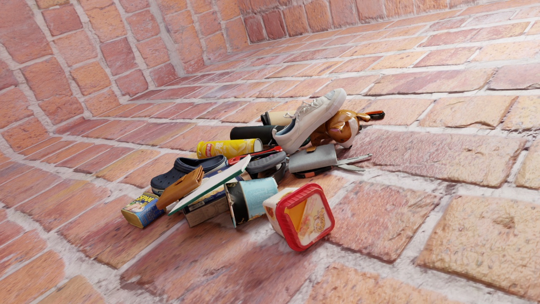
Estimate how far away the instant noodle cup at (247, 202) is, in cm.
92.4
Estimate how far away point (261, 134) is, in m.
1.28
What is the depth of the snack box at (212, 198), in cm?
106.8
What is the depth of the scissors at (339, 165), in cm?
105.2
